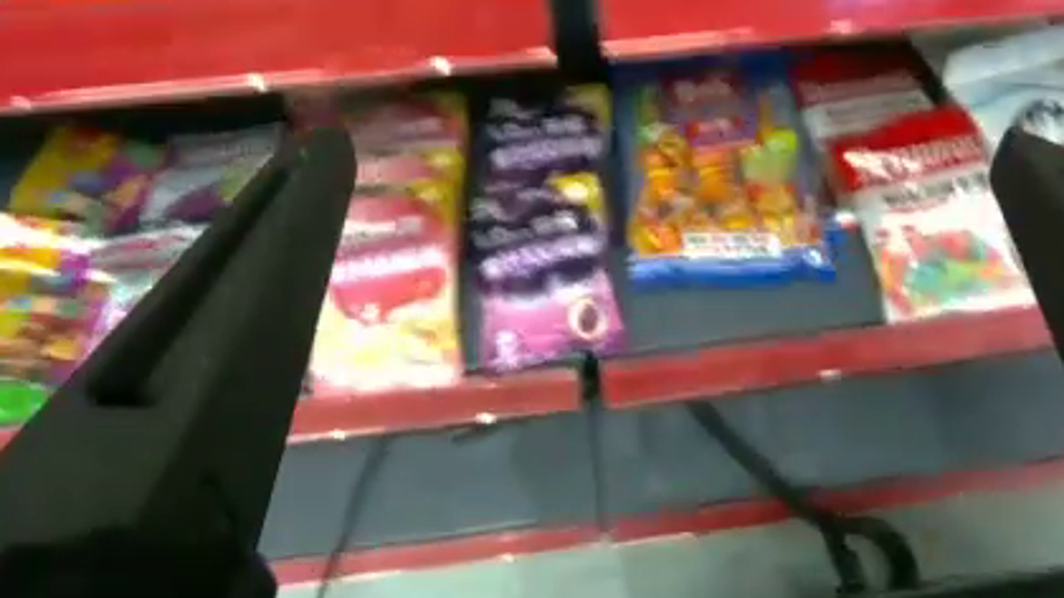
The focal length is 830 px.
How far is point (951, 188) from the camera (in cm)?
65.5
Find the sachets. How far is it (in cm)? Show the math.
Pixel: (543, 229)
Endpoints: (464, 228), (609, 218)
Size in the image = √((609 − 464)² + (228 − 218)²) = 145 px
Actual size ≈ 11.5 cm
Depth = focal length × actual size ÷ size in the image = 830 × 11.5 ÷ 145 = 65.8 cm
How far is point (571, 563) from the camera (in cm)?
98.2
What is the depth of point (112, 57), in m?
0.283
